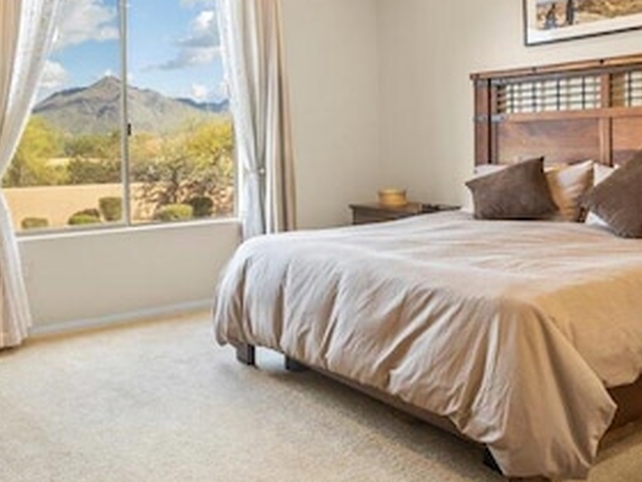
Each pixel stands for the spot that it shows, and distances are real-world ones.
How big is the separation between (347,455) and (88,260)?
2.49 m

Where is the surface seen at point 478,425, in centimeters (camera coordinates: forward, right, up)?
(234, 52, -60)

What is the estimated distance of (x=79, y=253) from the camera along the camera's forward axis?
439 centimetres

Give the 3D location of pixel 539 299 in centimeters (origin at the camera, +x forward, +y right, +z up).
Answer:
(231, 73, -18)

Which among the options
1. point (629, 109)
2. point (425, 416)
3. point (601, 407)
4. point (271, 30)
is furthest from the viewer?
point (271, 30)

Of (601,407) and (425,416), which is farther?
(425,416)

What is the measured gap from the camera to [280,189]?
513 centimetres

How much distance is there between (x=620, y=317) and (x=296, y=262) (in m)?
1.39

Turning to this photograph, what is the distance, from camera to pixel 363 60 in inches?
226

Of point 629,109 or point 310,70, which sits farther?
point 310,70

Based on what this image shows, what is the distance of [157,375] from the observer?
141 inches

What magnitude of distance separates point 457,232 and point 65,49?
9.39 feet

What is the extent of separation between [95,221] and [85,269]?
366 mm

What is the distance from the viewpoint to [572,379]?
7.43 feet

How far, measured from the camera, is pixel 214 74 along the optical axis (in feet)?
16.4

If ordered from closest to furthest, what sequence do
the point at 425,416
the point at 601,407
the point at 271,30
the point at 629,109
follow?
the point at 601,407, the point at 425,416, the point at 629,109, the point at 271,30

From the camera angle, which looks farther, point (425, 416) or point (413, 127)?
point (413, 127)

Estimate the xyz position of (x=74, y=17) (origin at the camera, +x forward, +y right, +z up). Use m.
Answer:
(4.31, -1.71, 1.55)

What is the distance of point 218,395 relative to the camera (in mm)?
3311

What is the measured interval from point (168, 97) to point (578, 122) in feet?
9.44

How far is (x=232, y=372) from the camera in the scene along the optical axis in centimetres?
361

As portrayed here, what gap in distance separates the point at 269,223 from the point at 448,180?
1.48 metres

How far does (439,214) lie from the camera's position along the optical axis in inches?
181
